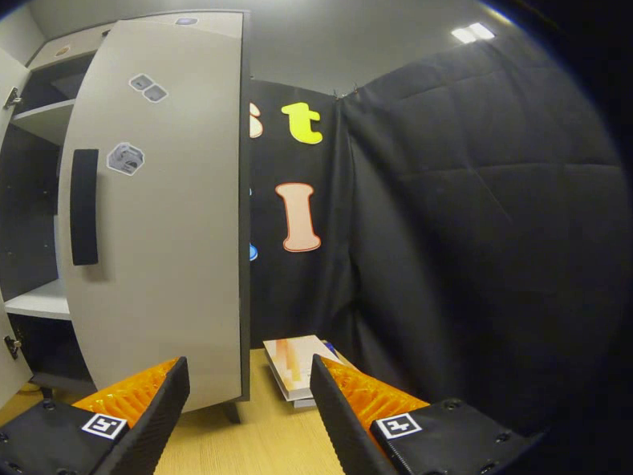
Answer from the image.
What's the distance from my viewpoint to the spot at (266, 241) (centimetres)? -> 92.0 cm.
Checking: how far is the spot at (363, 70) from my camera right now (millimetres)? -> Roughly 1074 mm.
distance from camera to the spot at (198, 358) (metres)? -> About 0.333 m from the camera.
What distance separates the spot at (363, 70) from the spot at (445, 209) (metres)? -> 0.934 m
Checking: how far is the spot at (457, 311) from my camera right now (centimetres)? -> Depth: 74.3 cm.
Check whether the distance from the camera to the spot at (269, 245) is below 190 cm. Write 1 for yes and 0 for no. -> 1
